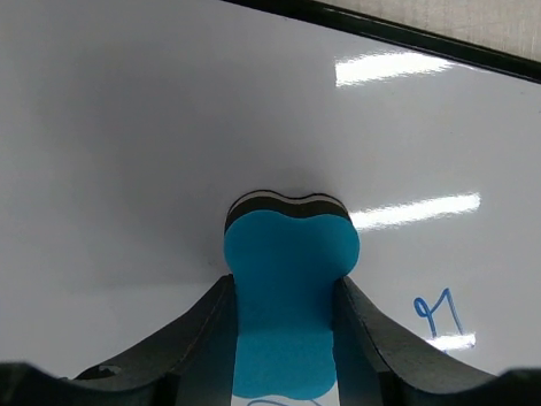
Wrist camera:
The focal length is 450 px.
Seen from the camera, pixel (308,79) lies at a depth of 0.13m.
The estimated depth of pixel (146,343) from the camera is 0.09m.
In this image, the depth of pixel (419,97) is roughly 0.14m.
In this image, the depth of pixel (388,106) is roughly 0.14m.
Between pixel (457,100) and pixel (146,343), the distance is 0.11m.
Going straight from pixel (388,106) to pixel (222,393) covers 0.09m.
